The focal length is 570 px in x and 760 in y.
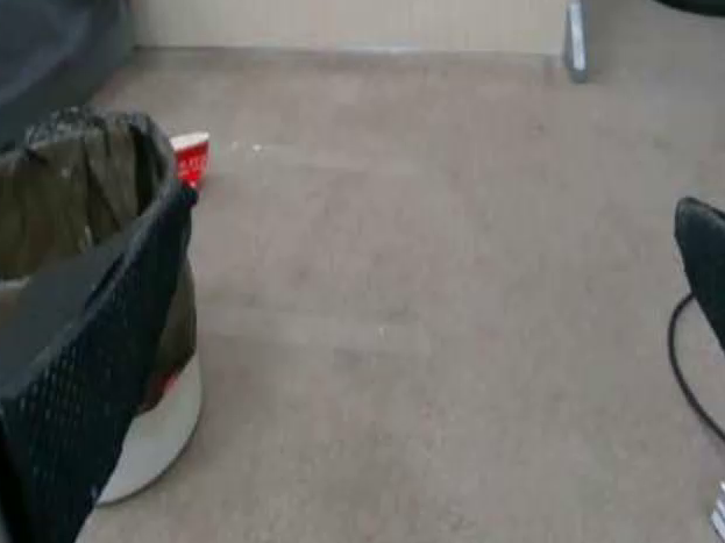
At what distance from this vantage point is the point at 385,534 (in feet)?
1.969

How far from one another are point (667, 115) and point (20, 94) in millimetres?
1358

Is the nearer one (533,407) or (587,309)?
(533,407)

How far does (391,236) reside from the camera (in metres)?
0.954

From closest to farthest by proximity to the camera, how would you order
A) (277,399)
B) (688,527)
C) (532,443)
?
(688,527) < (532,443) < (277,399)

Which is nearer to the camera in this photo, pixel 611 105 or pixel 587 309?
pixel 587 309

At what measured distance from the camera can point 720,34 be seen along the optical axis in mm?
1452

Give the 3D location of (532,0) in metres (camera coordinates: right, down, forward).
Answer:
(0.429, -0.511, 1.378)

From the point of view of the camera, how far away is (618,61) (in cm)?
137.4

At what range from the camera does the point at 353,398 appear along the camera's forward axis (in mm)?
728

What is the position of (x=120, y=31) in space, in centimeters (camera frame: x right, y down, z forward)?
(-64.0, -47.8, 151.5)

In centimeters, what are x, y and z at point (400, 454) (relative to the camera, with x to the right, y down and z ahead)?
(4.6, 15.8, 66.4)

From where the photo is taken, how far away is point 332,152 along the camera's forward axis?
115.5 cm

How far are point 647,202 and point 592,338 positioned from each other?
316mm

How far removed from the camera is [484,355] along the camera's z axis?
0.757 metres

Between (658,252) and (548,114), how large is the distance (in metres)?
0.416

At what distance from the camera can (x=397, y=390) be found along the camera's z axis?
730 mm

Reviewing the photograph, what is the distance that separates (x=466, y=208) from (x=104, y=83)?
1.003m

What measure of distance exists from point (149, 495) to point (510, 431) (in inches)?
16.30

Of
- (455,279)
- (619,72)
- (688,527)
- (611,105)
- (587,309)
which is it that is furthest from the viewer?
(619,72)

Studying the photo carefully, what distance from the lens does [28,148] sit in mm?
669

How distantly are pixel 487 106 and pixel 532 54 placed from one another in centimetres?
28.1

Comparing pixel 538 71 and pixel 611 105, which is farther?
pixel 538 71
